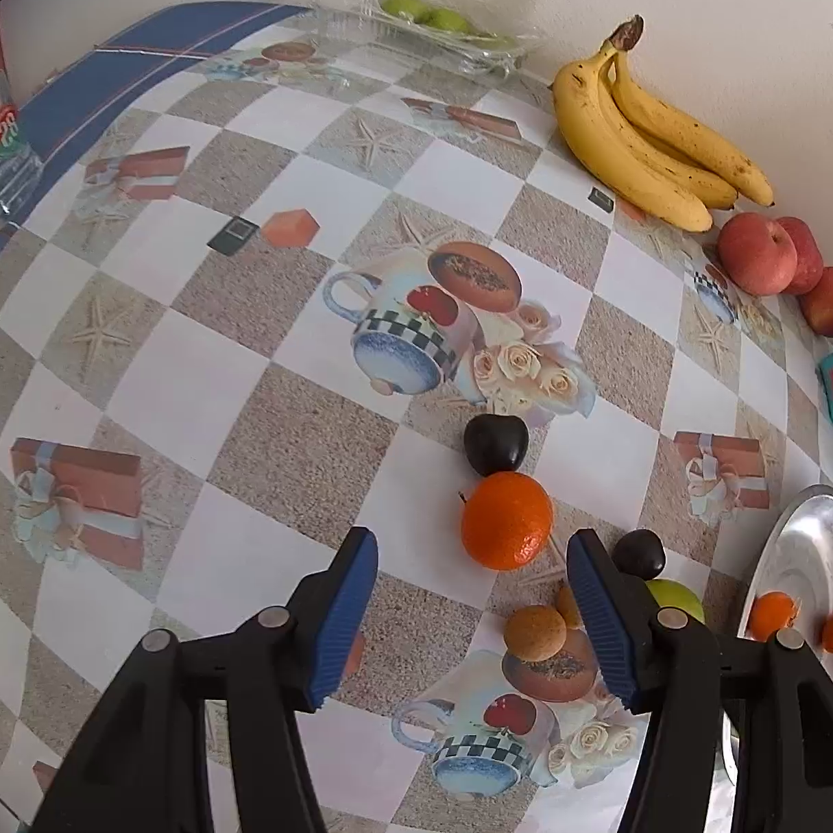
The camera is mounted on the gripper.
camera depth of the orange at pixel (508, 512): 15.2 cm
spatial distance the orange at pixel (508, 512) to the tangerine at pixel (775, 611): 20.3 cm
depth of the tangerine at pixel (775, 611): 19.4 cm
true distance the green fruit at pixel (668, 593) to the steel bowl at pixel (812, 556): 21.1 cm
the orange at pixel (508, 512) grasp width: 3.4 cm
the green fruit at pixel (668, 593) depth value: 16.7 cm
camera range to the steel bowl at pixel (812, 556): 24.8 cm
